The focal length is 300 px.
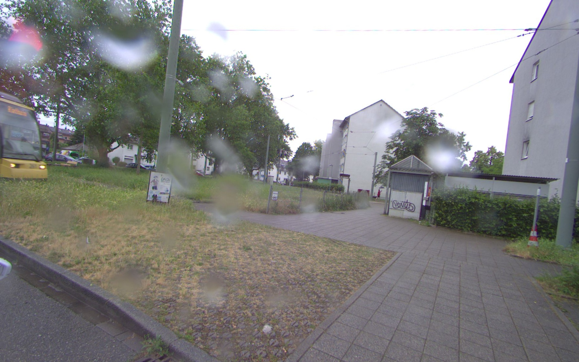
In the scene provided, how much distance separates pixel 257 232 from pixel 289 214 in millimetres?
4934

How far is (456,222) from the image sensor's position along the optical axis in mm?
12019

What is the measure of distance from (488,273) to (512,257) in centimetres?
250

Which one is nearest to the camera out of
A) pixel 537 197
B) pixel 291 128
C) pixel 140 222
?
pixel 140 222

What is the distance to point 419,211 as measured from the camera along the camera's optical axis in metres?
15.3

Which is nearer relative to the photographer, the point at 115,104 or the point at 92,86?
the point at 115,104

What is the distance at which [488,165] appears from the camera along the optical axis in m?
68.9

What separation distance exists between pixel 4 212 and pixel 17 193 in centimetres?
57

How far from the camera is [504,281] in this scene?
5559 mm

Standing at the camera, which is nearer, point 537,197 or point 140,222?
point 140,222

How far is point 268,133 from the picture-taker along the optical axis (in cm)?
4222

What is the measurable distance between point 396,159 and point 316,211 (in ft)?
108

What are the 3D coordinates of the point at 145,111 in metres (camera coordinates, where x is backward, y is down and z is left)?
(-21.70, -5.45, 10.61)

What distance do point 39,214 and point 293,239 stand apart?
5.56m

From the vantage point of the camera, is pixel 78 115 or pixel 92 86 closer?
pixel 92 86

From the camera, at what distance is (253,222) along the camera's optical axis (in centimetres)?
909

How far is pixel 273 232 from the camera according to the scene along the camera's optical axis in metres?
8.06

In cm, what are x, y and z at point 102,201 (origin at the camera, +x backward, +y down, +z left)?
(-765, 30, 485)

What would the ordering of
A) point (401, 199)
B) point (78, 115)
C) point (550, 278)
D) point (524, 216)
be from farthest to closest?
point (78, 115) > point (401, 199) > point (524, 216) > point (550, 278)

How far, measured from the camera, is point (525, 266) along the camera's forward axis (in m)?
6.98

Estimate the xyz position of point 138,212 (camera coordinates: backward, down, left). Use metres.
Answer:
(-8.02, 0.61, 4.10)

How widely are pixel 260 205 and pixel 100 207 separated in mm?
5942

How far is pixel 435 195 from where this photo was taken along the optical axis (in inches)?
492
